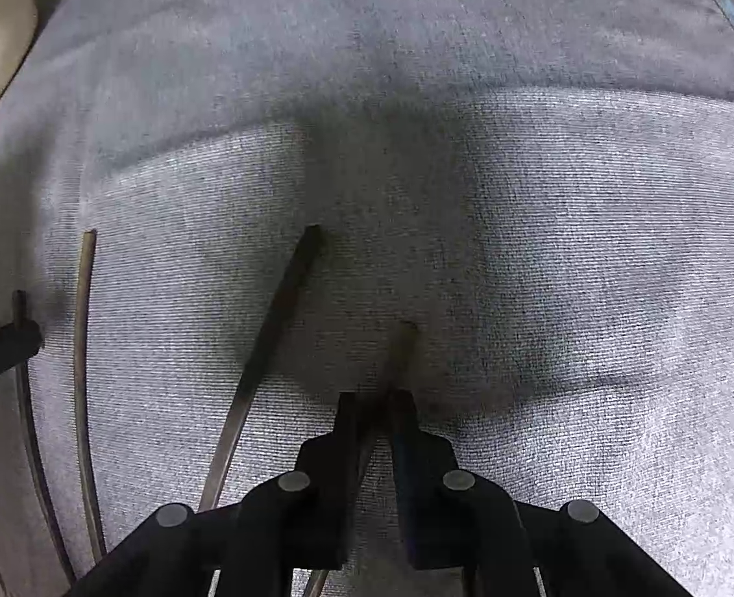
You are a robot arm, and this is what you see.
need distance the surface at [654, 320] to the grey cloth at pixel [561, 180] 2.2 inches
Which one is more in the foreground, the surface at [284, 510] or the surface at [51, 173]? The surface at [284, 510]
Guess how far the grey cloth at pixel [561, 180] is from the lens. 4.6 inches
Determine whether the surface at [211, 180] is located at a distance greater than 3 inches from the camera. Yep
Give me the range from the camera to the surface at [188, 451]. 4.9 inches
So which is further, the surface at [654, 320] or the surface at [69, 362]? The surface at [69, 362]
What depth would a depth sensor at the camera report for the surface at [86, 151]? 5.8 inches
